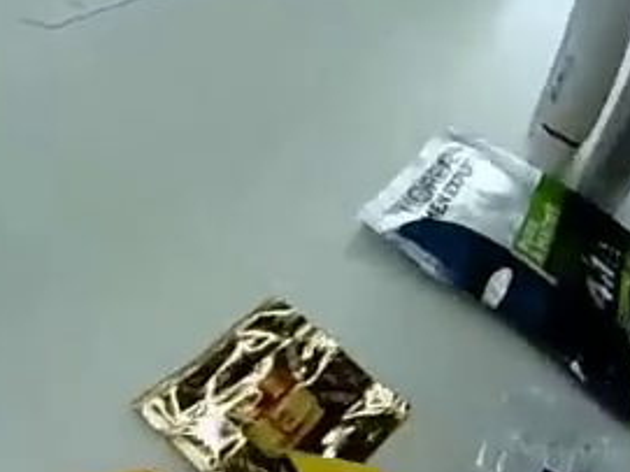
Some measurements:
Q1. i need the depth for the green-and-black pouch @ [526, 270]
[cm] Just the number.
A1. 20.5

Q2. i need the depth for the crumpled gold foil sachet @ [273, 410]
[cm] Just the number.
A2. 14.6

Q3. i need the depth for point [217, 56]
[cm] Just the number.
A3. 29.6

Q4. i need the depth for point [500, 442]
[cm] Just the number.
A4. 15.2

